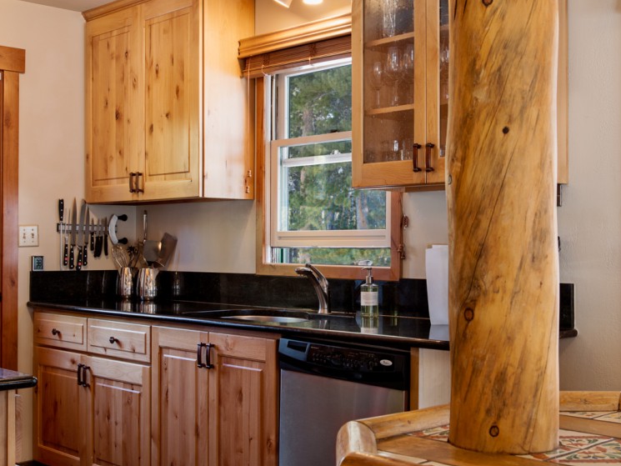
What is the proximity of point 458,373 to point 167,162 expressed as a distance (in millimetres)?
3056

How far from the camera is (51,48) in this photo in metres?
4.68

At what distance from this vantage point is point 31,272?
454cm

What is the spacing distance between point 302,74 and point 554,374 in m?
2.93

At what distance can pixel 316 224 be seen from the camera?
394 cm

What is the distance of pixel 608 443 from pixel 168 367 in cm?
253

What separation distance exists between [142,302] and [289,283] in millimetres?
923

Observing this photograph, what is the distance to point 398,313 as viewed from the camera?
135 inches

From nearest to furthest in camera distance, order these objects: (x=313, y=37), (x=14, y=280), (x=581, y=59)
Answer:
(x=581, y=59) < (x=313, y=37) < (x=14, y=280)

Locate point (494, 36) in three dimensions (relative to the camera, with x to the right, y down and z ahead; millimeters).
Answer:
(279, -297, 1264)

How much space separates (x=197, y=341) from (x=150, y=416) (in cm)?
50

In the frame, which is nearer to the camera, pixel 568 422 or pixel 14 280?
pixel 568 422

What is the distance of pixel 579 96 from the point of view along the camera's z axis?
2823 mm

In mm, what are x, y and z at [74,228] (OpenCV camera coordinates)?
(-1298, -20, 4699)

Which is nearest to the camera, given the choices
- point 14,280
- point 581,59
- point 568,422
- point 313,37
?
point 568,422

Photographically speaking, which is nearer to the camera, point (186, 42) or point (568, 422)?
point (568, 422)

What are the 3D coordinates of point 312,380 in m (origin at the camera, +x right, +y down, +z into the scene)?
(0.01, 0.51, 2.90)

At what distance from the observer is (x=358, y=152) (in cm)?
321

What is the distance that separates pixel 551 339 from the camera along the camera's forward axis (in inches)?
50.1

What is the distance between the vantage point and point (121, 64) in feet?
14.8

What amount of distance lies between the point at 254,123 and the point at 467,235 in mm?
2994

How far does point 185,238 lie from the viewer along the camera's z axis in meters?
4.63

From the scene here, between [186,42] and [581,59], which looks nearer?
[581,59]
